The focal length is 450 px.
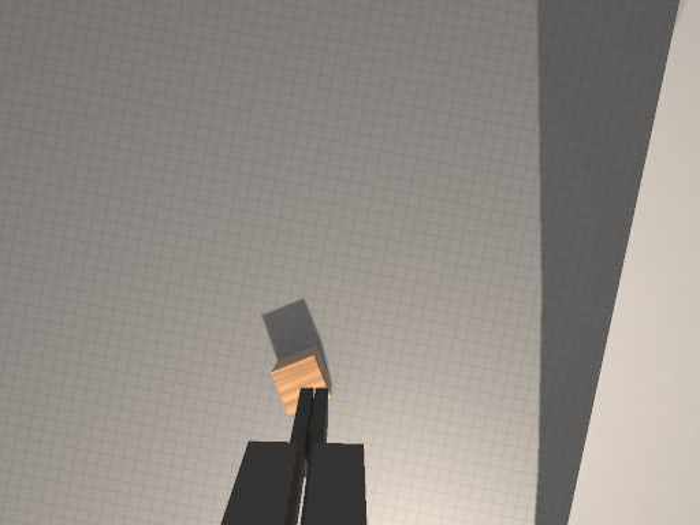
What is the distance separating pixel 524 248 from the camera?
1.277ft

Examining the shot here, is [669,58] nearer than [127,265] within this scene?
No

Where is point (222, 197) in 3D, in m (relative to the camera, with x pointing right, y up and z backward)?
(-0.109, 0.055, -0.385)

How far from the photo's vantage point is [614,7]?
0.384 metres

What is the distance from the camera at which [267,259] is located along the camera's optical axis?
0.387m

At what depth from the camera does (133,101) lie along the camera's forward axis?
0.381 m

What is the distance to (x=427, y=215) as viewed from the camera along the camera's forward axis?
15.25 inches

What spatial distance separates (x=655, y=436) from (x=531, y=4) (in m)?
1.420

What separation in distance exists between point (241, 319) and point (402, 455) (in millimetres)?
184

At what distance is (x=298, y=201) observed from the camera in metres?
0.386

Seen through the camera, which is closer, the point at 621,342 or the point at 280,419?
the point at 280,419

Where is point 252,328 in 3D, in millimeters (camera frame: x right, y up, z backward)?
(-84, -57, -389)

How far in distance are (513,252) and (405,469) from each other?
211mm

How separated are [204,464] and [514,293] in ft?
1.009

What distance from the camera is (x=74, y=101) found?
0.381 m

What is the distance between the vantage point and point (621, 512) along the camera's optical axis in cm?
134.3
